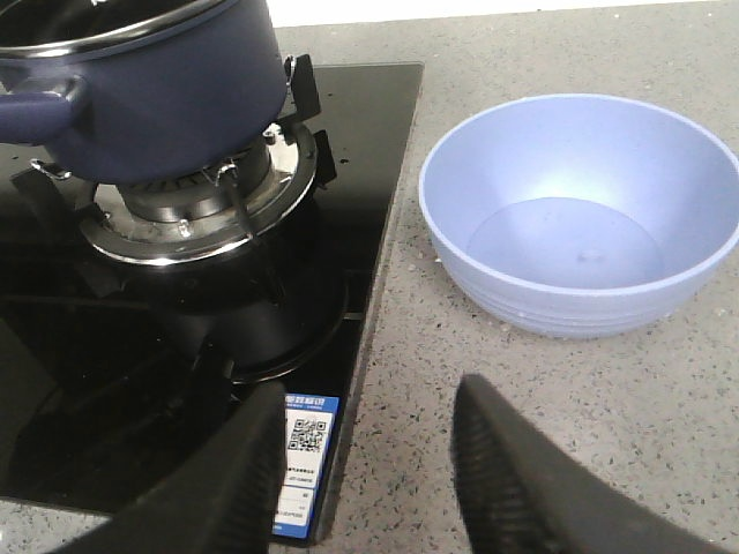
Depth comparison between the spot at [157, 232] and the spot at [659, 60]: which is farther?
the spot at [659, 60]
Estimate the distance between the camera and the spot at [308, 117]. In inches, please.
approx. 17.9 in
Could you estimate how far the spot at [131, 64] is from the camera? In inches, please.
approx. 11.0 in
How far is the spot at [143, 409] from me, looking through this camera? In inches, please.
approx. 11.6 in
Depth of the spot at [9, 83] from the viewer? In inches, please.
approx. 11.5 in
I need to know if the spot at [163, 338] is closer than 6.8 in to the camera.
no
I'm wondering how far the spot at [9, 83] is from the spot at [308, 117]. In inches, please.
approx. 8.4 in
